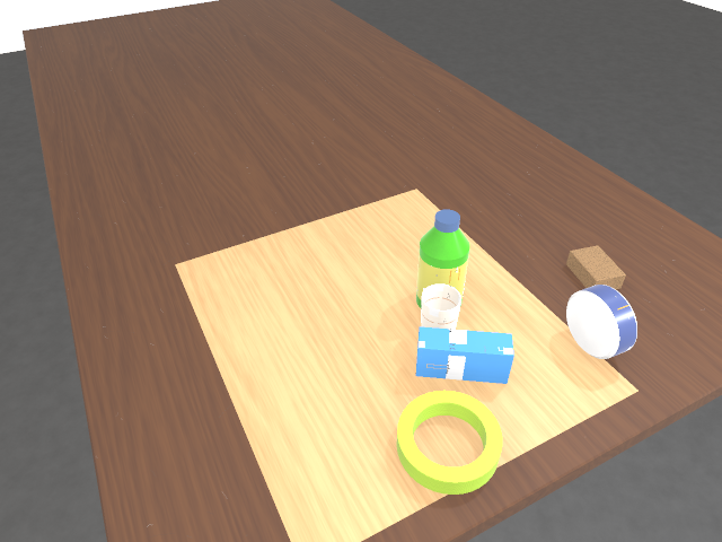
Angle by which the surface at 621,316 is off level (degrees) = 37
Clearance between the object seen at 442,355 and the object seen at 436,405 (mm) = 34
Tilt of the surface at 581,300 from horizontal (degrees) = 88
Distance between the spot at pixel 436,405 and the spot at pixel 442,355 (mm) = 58
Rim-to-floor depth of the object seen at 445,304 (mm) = 64
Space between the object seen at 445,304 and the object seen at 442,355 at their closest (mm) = 12
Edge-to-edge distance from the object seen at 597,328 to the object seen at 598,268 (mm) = 56
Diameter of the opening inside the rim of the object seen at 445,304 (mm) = 44
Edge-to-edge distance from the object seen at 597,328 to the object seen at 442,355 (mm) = 96
